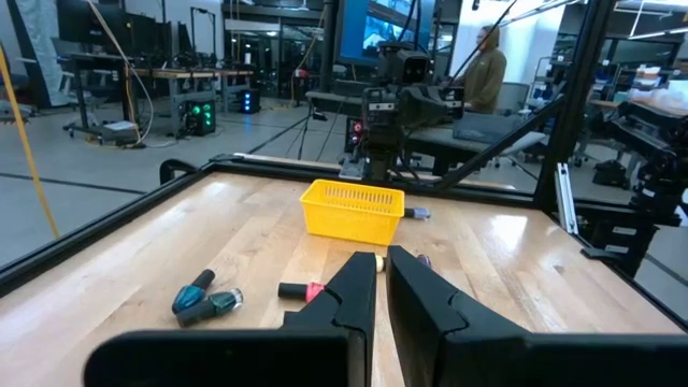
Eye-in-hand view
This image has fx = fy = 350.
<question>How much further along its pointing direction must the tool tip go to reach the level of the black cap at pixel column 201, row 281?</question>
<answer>0.222 metres</answer>
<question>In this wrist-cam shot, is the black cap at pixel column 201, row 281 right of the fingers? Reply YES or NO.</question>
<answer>NO</answer>
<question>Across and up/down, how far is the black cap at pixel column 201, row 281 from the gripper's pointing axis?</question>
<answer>left by 0.167 metres, down by 0.156 metres</answer>
